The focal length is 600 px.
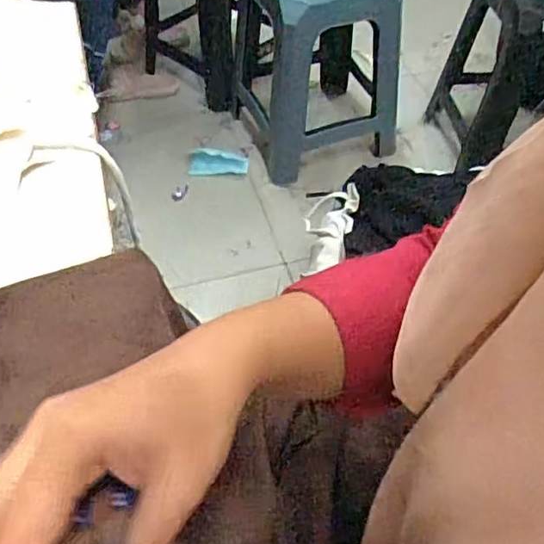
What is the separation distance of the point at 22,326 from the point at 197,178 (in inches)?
46.58

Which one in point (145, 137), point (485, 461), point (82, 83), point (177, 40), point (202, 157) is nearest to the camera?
point (485, 461)

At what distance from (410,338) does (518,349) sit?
0.072 metres

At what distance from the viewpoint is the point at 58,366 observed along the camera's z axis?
0.355 m

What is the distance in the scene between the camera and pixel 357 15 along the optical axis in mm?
1256

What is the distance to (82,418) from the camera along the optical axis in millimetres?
226

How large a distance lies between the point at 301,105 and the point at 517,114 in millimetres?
554

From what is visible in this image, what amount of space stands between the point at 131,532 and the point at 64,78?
437 millimetres

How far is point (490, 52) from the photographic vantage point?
61.10 inches

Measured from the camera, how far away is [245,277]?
1358 millimetres

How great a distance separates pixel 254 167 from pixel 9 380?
1.212m

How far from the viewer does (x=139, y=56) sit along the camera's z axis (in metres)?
1.794

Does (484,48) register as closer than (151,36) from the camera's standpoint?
Yes

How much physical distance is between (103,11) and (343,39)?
0.670 metres

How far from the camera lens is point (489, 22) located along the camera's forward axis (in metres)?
1.465

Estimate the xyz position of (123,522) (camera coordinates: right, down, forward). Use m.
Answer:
(-0.055, 0.093, 0.227)

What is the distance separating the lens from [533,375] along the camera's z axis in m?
0.220

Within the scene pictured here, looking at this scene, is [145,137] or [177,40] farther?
[177,40]

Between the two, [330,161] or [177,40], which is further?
[177,40]

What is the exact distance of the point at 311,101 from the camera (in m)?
1.586

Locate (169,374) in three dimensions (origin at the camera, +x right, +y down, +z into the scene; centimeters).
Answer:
(-4.4, 4.4, 25.6)

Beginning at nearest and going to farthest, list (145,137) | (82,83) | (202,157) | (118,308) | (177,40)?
(118,308)
(82,83)
(202,157)
(145,137)
(177,40)

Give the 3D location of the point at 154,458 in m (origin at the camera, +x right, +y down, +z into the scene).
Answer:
(-0.045, 0.072, 0.233)
